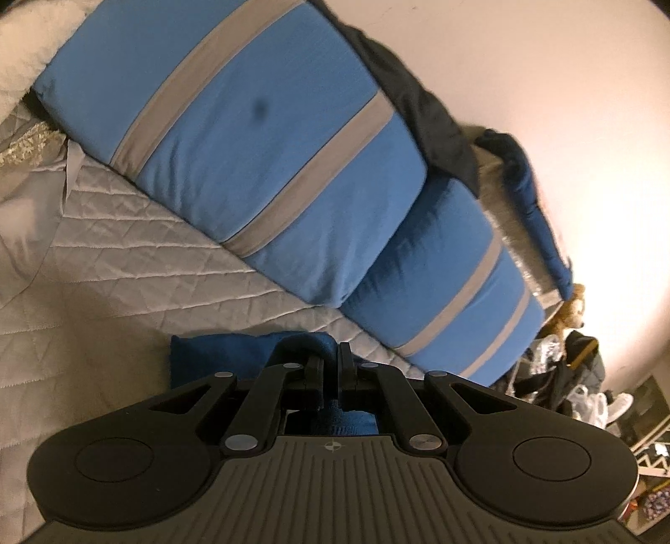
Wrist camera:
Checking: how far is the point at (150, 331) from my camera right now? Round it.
10 inches
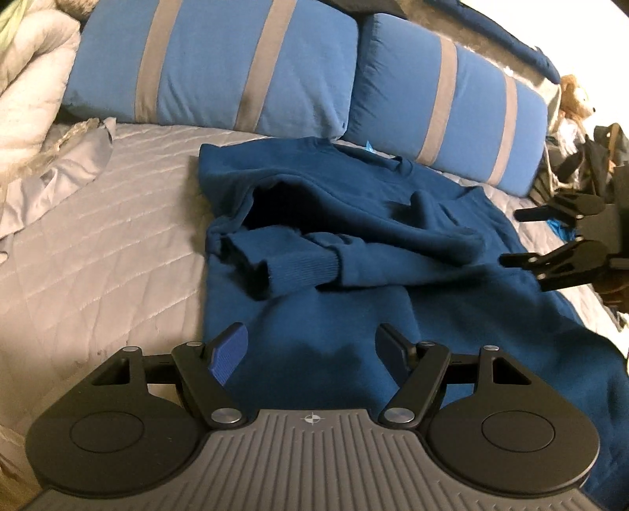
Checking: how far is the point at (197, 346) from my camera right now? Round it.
4 inches
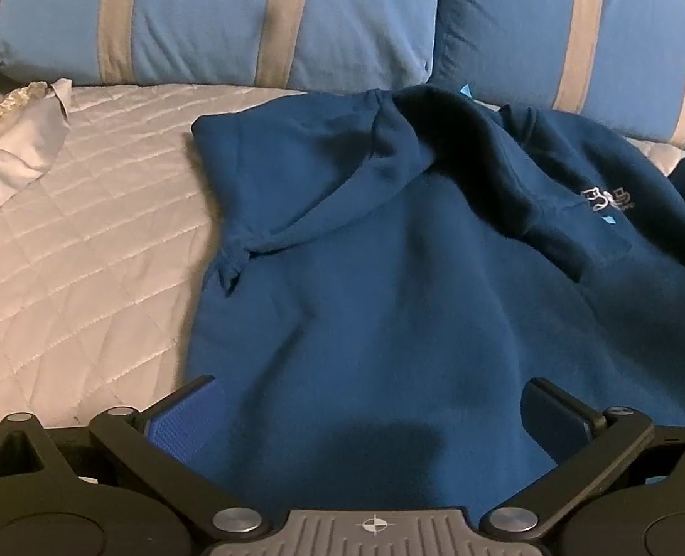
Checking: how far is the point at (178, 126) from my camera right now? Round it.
17 inches
